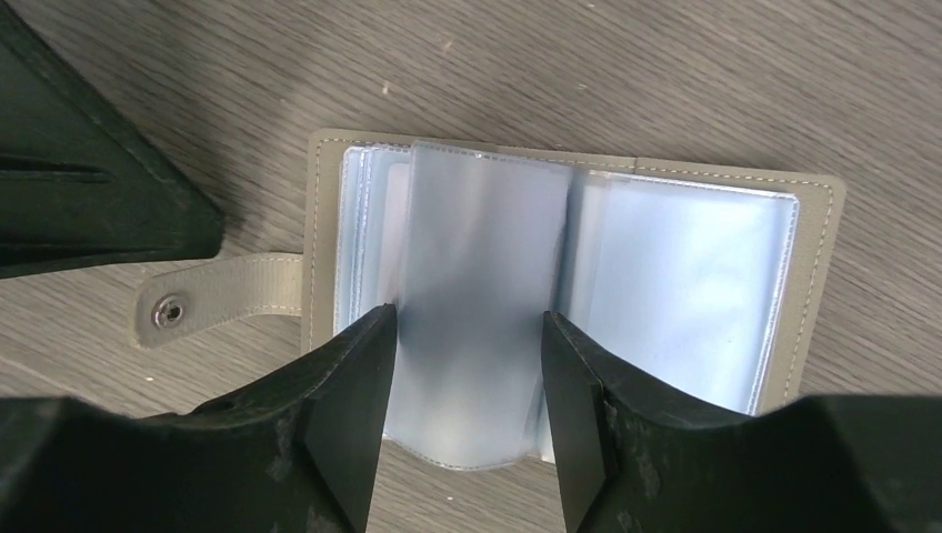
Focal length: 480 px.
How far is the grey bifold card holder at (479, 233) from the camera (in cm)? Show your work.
True size ≈ 21.2 cm
Edges: (156, 276), (808, 338)
Size in the image = sqrt((808 - 156)^2 + (338 - 276)^2) = 655 px
Distance = focal length * true size / size in the image = 480 * 21.2 / 655 = 15.5 cm
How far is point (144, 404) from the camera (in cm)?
17.1
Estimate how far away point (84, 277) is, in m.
0.163
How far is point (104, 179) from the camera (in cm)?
12.1
